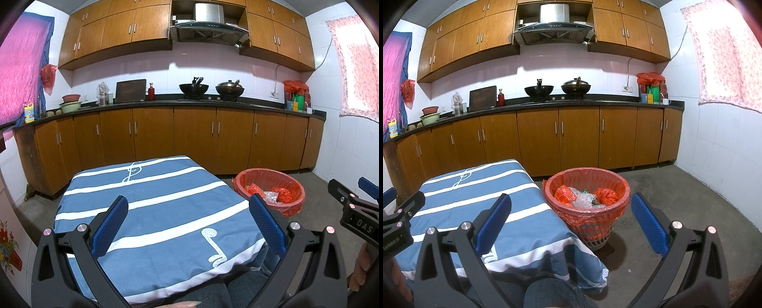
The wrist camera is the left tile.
the bare striped table seen at <146, 190> camera depth - 44.9 cm
point <269, 105> distance to camera - 177.1 cm
range to point <146, 74> - 162.5 cm
